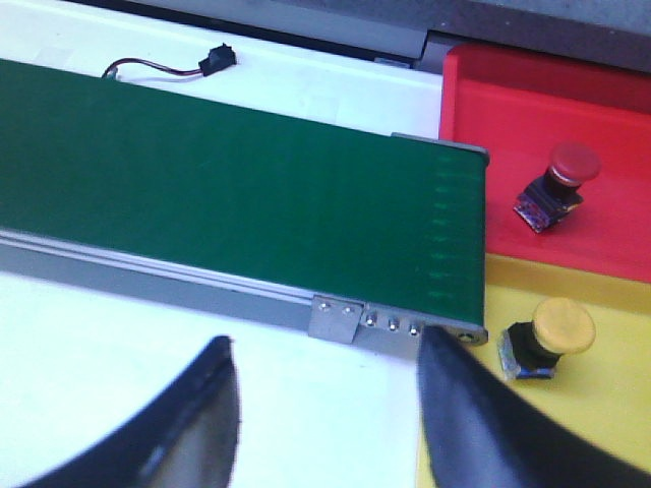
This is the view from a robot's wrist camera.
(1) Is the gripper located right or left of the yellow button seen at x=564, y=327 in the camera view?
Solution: Left.
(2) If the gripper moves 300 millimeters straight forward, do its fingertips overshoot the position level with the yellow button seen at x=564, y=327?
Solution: Yes.
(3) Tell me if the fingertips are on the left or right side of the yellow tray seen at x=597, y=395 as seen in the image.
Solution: Left.
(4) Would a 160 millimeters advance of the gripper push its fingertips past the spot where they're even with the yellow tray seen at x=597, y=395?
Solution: No.
